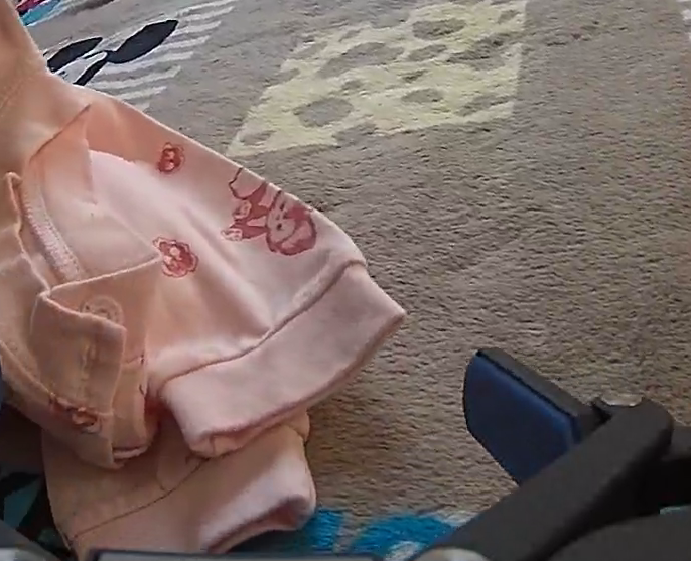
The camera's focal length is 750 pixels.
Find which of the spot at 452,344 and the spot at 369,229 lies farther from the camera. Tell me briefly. The spot at 369,229, I'd say.
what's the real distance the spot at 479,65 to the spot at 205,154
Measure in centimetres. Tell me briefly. About 14.4 cm apart.
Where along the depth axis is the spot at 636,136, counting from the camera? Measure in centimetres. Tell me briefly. Its depth is about 25.3 cm.
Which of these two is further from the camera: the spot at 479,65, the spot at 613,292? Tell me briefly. The spot at 479,65, by depth.
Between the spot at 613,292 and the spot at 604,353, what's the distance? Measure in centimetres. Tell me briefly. Around 2.3 cm.
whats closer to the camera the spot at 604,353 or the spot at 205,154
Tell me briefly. The spot at 604,353 sits closer.
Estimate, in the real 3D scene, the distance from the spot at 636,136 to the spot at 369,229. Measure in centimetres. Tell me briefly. 10.3 cm or so.
